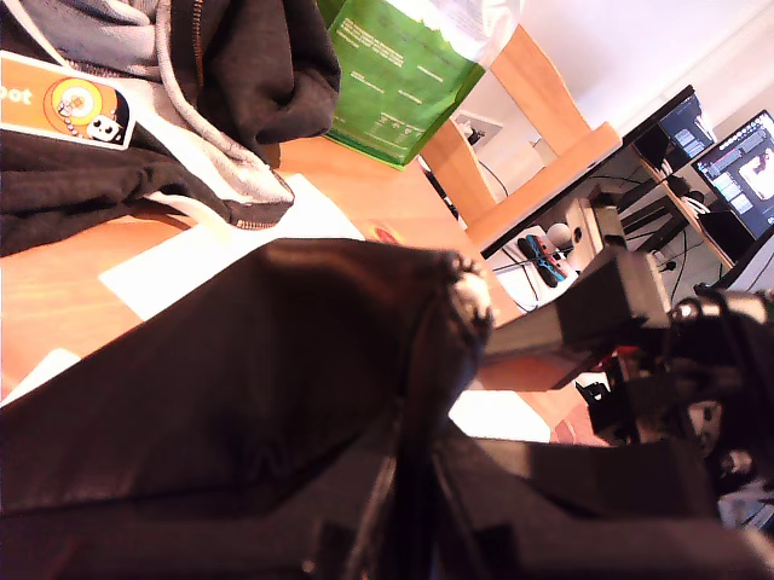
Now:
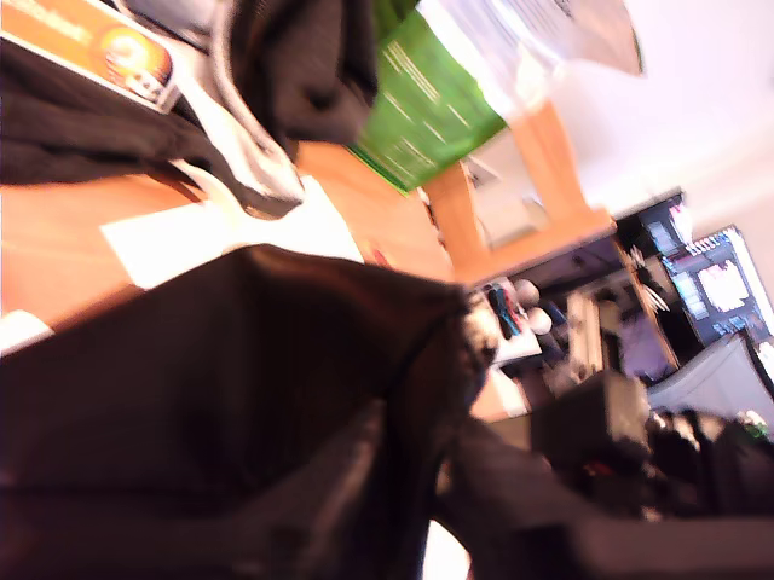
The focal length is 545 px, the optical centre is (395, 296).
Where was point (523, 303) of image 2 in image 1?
[561, 247]
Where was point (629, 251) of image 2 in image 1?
[661, 167]
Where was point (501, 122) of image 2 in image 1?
[478, 69]
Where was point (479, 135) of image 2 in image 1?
[459, 88]
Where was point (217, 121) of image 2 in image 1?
[185, 145]
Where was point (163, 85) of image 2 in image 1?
[124, 124]
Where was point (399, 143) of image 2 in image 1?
[379, 118]
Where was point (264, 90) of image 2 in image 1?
[225, 102]
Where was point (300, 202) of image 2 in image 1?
[290, 203]
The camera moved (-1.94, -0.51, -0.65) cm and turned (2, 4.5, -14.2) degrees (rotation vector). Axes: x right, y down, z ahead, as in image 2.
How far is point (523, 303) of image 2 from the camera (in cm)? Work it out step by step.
In image 1: (561, 247)
Lens distortion: small
Without the rotation = (561, 247) rotated by (-2, -4.5, 14.2) degrees = (520, 303)
Parallax in x = 520 − 523 = -3 px, too small to triangulate
Depth by eye ≈ 211.6 cm
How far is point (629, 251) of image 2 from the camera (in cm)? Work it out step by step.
In image 1: (661, 167)
Lens distortion: small
Without the rotation = (661, 167) rotated by (-2, -4.5, 14.2) degrees = (629, 252)
Parallax in y = 252 − 251 = 1 px, too small to triangulate
Depth by eye ≈ 285.3 cm
